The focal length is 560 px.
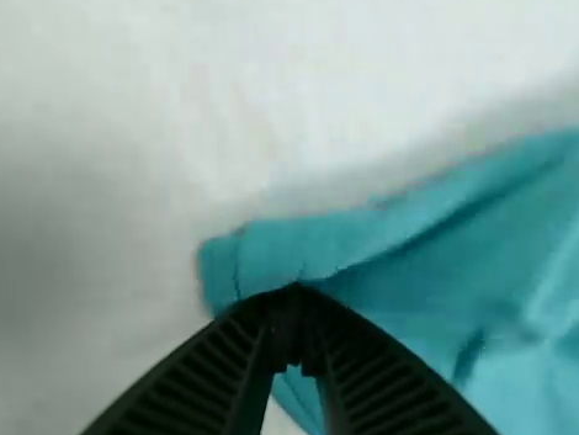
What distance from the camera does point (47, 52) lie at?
9.2cm

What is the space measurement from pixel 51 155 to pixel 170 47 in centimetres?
3.0

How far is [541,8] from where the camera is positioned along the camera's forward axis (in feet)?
0.303

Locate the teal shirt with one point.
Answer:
[525, 284]

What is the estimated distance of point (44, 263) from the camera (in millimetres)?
114

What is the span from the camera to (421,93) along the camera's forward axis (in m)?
0.100

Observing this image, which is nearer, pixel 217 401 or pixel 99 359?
pixel 217 401

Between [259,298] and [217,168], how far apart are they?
3.2cm

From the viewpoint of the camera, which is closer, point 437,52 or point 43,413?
point 437,52

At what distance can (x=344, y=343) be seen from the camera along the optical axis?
0.348 feet

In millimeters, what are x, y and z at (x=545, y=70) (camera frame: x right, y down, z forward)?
(46, -26, 98)

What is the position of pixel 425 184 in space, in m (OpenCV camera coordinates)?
(0.028, -0.007, 0.113)

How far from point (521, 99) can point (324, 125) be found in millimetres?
36

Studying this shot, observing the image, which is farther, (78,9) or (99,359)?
(99,359)

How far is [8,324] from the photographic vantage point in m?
0.122

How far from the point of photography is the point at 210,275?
120 mm

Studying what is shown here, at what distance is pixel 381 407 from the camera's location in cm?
9.0
